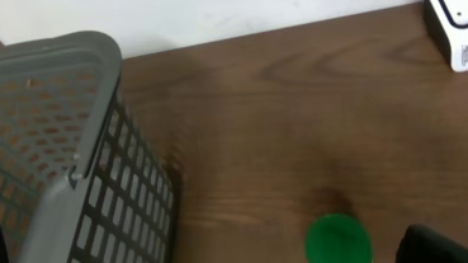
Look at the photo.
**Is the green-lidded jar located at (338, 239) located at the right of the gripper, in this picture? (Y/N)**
Y.

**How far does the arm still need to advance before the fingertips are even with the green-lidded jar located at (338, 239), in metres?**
About 0.242 metres along the axis.

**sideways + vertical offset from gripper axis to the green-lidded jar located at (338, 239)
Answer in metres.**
Move 0.142 metres right and 0.237 metres down.

